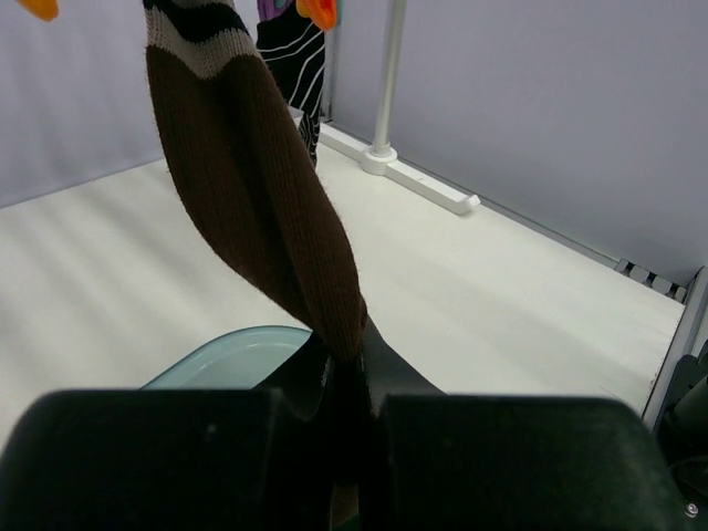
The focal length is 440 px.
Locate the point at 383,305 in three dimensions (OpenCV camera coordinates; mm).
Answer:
(31, 42, 480)

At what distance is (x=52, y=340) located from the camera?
15.73 inches

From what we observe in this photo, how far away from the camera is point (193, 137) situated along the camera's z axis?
0.098 meters

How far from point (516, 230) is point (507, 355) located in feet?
0.800

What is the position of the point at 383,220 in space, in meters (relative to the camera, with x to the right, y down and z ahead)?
(0.039, -0.066, 0.607)

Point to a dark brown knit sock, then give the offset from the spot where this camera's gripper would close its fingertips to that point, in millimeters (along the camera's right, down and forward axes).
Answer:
(254,210), offset (-21, -32, -44)

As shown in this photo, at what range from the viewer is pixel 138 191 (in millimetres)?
598

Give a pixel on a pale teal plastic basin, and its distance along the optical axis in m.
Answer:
(227, 352), 0.306 m

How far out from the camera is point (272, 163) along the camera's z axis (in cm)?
10.1

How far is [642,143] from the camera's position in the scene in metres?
0.588

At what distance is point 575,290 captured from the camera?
21.16 inches

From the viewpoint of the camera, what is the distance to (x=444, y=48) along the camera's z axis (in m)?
0.712

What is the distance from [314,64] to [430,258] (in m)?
0.278

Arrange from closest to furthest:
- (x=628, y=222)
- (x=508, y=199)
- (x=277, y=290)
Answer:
(x=277, y=290), (x=628, y=222), (x=508, y=199)

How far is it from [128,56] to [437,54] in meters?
0.473

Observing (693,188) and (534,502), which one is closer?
(534,502)

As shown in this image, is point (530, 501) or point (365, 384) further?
point (365, 384)

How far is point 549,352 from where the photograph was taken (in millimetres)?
454

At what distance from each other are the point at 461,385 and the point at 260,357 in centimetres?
20.1
